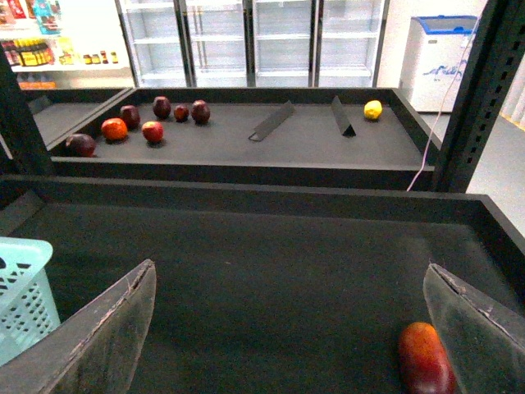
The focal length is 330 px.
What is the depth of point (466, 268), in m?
0.651
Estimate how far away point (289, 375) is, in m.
0.479
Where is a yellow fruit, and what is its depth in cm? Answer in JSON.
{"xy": [373, 109], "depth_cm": 129.3}
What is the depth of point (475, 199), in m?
0.736
